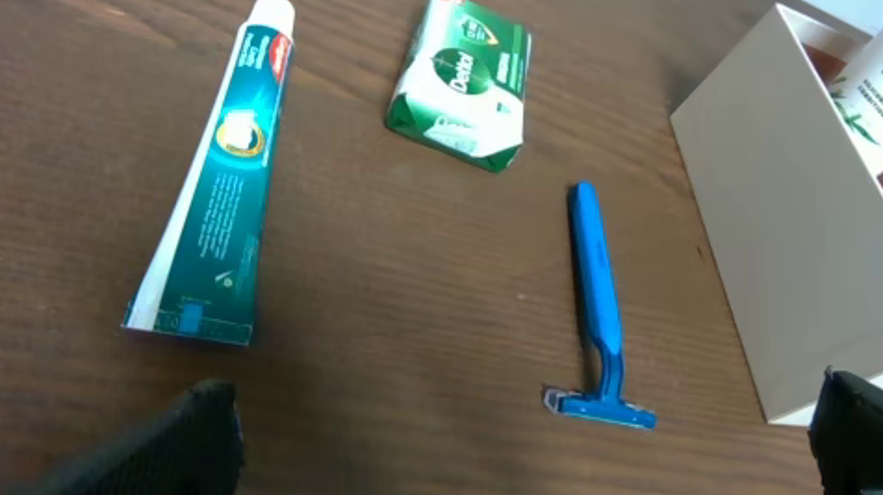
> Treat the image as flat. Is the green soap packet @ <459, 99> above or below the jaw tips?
The green soap packet @ <459, 99> appears above the jaw tips in the image.
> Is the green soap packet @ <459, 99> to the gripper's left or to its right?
Looks like left.
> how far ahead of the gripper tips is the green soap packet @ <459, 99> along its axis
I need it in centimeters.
The green soap packet @ <459, 99> is 17.7 cm ahead.
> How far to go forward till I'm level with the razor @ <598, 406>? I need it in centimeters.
Still 9.1 cm.
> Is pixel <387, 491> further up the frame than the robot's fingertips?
No.
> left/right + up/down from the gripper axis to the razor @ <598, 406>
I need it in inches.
To center the razor @ <598, 406> on the tool axis, the gripper moves 1.2 in right and 3.6 in down.
